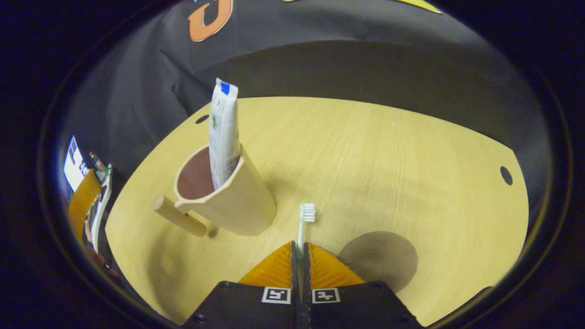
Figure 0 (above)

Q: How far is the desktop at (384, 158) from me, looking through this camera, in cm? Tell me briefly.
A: Looks like 21.3 centimetres.
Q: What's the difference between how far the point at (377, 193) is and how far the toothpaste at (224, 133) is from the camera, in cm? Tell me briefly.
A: Depth difference is 7.1 centimetres.
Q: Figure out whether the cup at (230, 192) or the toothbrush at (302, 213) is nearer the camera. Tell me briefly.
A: The cup is closest.
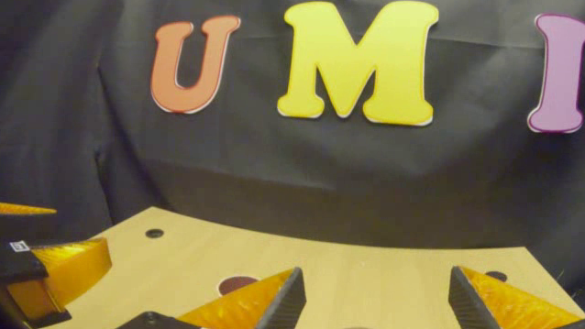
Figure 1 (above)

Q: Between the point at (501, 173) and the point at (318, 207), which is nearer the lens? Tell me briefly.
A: Should be the point at (501, 173).
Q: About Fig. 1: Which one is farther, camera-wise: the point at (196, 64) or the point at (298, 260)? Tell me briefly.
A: I think the point at (196, 64).
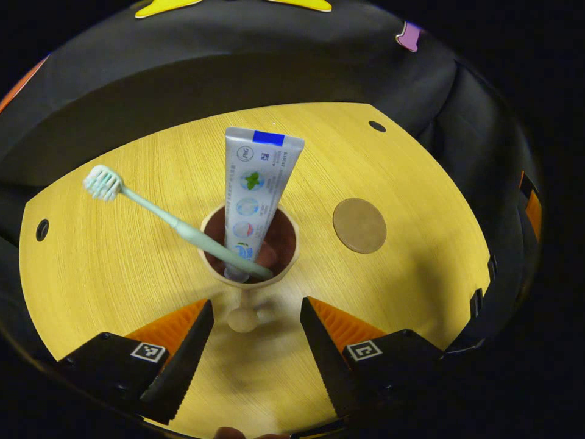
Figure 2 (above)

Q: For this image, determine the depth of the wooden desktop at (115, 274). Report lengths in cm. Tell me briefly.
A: It's 15.6 centimetres away.
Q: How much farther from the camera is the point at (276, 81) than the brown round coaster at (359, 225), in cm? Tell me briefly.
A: About 4.4 centimetres further away.
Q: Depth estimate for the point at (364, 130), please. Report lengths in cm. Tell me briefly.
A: Roughly 40.3 centimetres from the viewpoint.
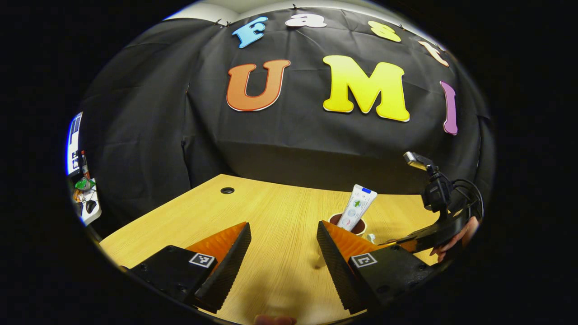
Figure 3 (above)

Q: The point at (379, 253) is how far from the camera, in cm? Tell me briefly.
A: Depth: 6.5 centimetres.
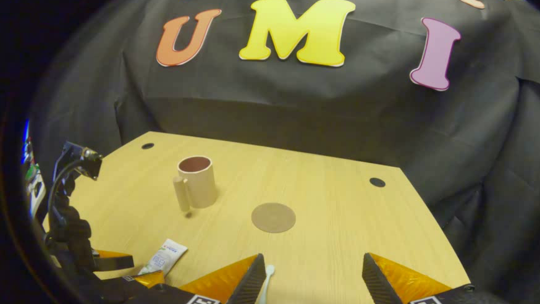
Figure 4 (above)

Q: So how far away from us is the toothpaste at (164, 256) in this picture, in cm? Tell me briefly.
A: That's 26.8 centimetres.
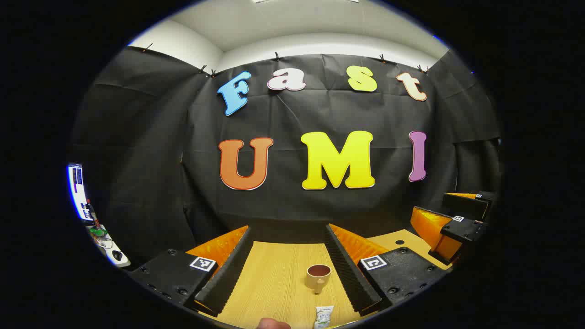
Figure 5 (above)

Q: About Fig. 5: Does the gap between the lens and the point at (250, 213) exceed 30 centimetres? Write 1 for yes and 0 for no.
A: 1
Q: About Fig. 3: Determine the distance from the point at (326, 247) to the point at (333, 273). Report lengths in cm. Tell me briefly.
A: Estimated: 3.0 centimetres.
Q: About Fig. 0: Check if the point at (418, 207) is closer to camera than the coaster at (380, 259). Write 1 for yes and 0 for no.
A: 0
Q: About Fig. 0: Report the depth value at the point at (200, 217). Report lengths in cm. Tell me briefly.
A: I'd estimate 21.1 centimetres.
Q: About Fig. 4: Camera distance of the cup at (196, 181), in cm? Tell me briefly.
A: 37.6 centimetres or so.
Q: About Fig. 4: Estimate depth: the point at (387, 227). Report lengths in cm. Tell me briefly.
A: It's 34.6 centimetres away.
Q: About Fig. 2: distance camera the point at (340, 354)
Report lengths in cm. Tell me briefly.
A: I'd say 7.3 centimetres.
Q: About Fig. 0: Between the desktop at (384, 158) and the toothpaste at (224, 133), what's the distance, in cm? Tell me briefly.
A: Close to 21.0 centimetres.
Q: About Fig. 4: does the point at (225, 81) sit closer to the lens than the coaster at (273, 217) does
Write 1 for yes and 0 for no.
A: 0
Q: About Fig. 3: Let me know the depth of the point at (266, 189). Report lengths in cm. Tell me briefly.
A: Close to 50.3 centimetres.
